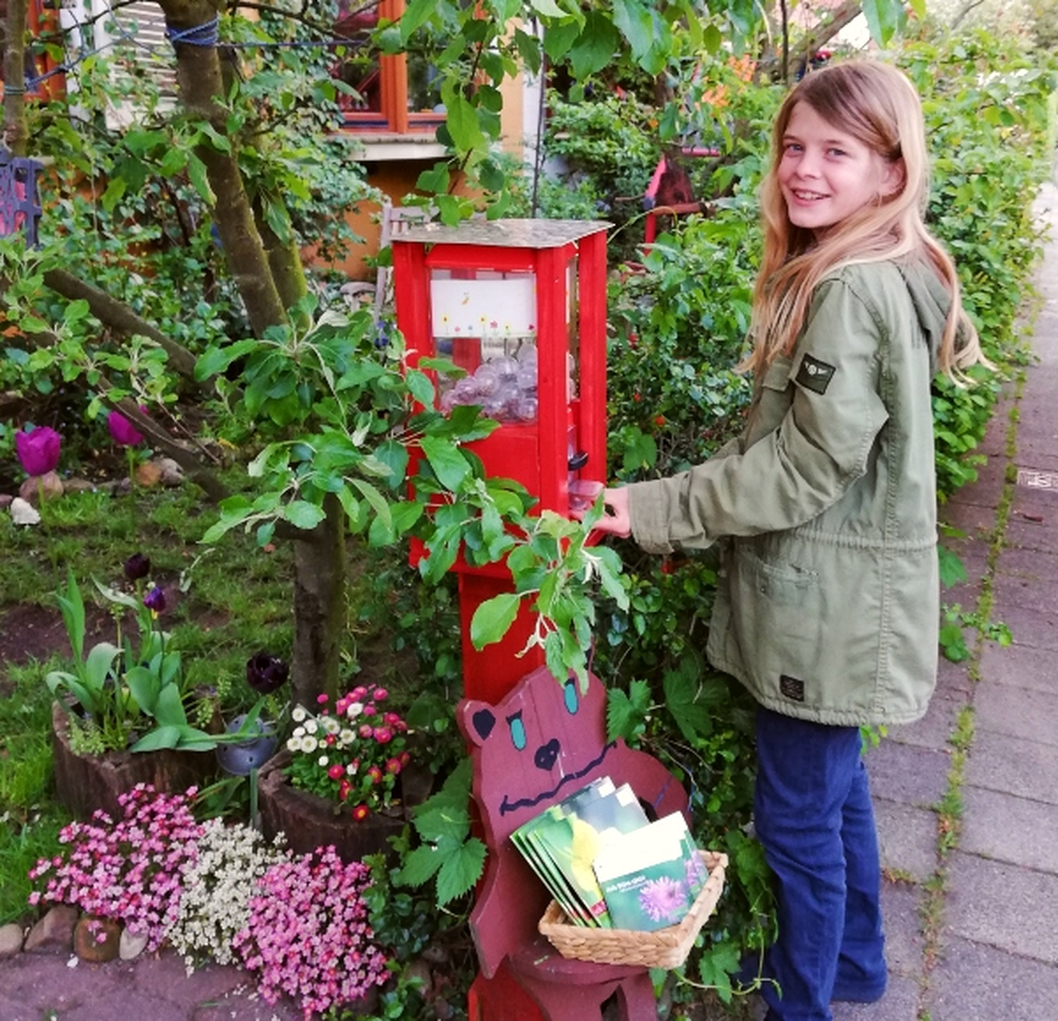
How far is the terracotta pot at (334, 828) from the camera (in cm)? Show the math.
Edges: (257, 785), (388, 850)
Physical size ≈ 33.3 cm
Size in the image = √((388 - 257)² + (850 - 785)²) = 146 px
Focal length ≈ 1050 px
Depth = focal length × physical size / size in the image = 1050 × 33.3 / 146 = 239.5 cm
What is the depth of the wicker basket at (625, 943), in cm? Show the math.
Edges: (538, 929), (728, 863)
Physical size ≈ 33.6 cm
Size in the image = √((728 - 538)² + (929 - 863)²) = 201 px
Depth = focal length × physical size / size in the image = 1050 × 33.6 / 201 = 175.5 cm
